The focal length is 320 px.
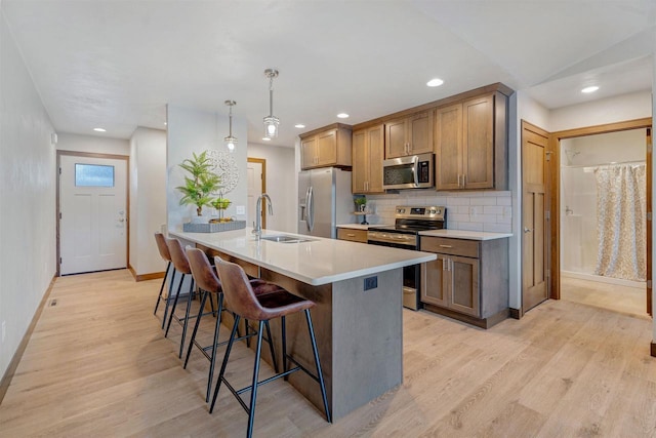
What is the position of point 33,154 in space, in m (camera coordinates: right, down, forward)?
(-2.75, -0.60, 3.02)

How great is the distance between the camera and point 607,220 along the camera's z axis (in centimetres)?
466

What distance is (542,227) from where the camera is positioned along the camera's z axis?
12.4 feet

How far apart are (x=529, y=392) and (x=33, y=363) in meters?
3.44

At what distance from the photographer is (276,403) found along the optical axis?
1898mm

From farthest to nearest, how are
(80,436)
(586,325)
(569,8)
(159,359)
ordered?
(586,325) → (159,359) → (569,8) → (80,436)

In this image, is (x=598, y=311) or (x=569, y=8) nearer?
(x=569, y=8)

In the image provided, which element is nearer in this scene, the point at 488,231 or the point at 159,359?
the point at 159,359

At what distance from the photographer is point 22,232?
252cm

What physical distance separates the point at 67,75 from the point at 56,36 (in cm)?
82

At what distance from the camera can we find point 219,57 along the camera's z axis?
8.46ft

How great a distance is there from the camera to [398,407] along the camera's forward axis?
1.86 metres

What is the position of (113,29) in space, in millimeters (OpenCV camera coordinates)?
(-1444, -1275, 2178)

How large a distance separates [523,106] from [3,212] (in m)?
4.38

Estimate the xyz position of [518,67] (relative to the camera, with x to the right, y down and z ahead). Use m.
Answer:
(1.63, -1.30, 2.78)

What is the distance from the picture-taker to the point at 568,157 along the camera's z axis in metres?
5.02

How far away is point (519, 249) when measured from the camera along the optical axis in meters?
3.33

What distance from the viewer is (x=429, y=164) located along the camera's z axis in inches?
147

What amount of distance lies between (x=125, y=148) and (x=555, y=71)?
6241mm

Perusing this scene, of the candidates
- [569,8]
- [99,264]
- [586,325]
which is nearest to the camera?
[569,8]

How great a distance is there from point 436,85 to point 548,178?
1.86m

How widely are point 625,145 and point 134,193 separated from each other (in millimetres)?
7283

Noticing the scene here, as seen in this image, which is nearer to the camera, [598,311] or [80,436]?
[80,436]
